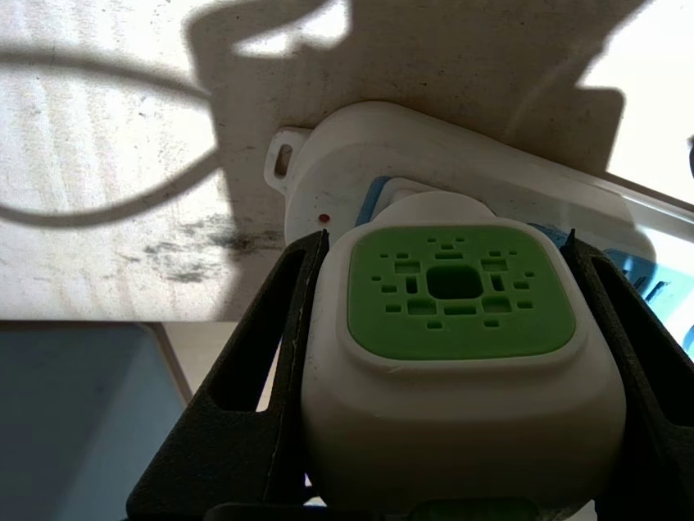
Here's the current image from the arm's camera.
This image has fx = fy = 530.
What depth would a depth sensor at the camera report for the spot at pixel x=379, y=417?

6.9cm

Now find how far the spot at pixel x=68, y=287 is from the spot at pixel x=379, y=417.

16.4cm

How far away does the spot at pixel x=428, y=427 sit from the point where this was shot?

6.8cm

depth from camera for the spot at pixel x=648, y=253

14.2cm

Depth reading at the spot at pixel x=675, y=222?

14.6cm

